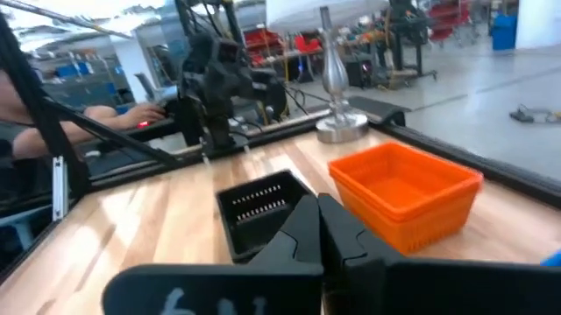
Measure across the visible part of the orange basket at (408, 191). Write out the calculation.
True size ≈ 17.3 cm
Opposite edges: (330, 171), (464, 221)
Size in pixels = sqrt((464 - 330)^2 + (221 - 171)^2) = 143 px
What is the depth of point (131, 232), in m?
0.523
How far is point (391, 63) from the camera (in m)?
4.579
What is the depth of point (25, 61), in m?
0.595
